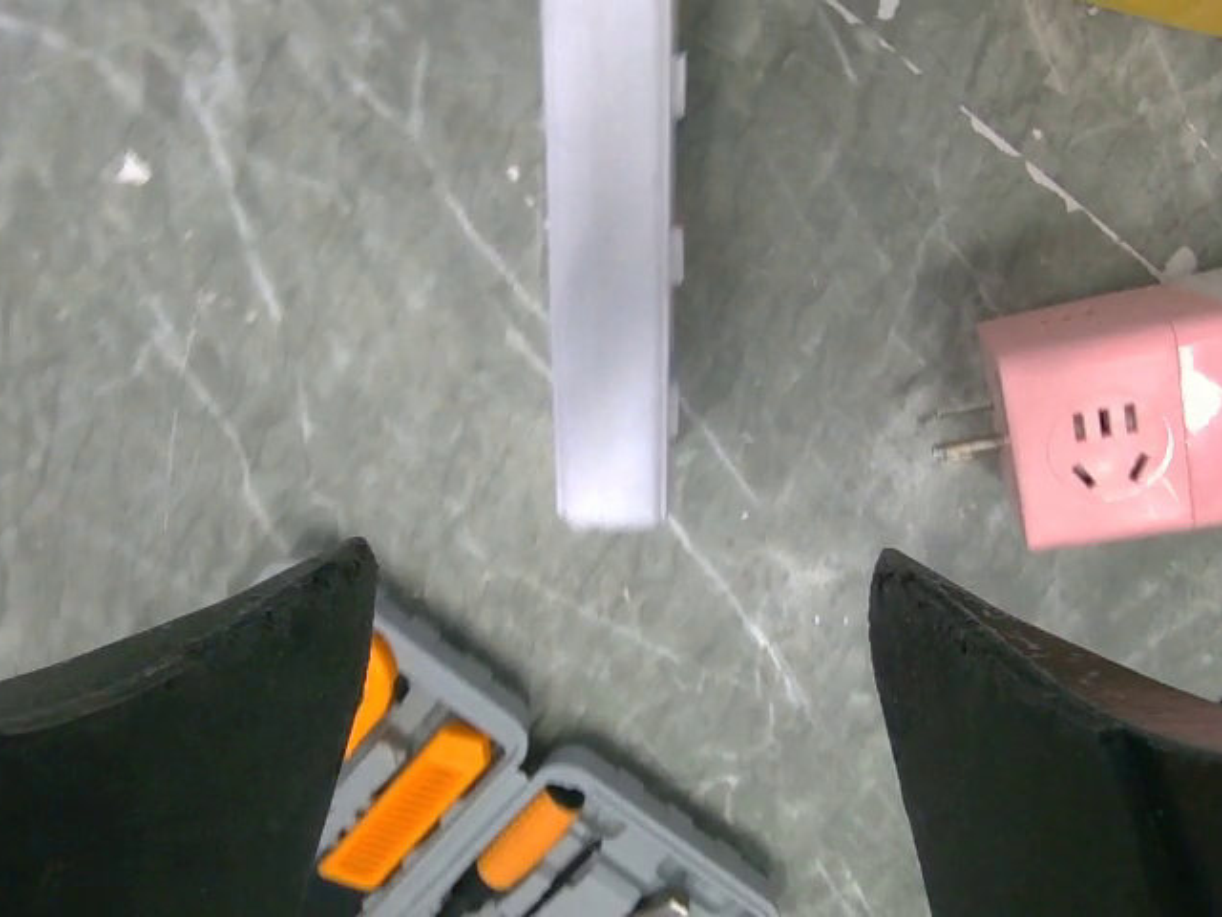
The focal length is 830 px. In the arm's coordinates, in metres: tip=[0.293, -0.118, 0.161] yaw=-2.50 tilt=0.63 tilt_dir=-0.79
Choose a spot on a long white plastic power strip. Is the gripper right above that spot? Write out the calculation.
Long white plastic power strip: at (610, 58)
Going straight down, the gripper lands at: (661, 460)
Gap right in the image ≈ -0.013 m
Gap up in the image ≈ 0.096 m
Image right, in the arm's axes = (cos(yaw), sin(yaw)) = (cos(-2.50), sin(-2.50)) = (-0.801, -0.598)
Image up, in the arm's axes = (-sin(yaw), cos(yaw)) = (0.598, -0.801)
Move = gap right · image right + gap up · image up = -0.013 · (-0.801, -0.598) + 0.096 · (0.598, -0.801) = (0.068, -0.069) m
New position = tip + move = (0.293, -0.118) + (0.068, -0.069) = (0.361, -0.187) m
Length of the move = √(0.068² + (-0.069)²) = 0.097 m
Lined up (within 0.02 m)? 0.097 ≥ 0.02, so no
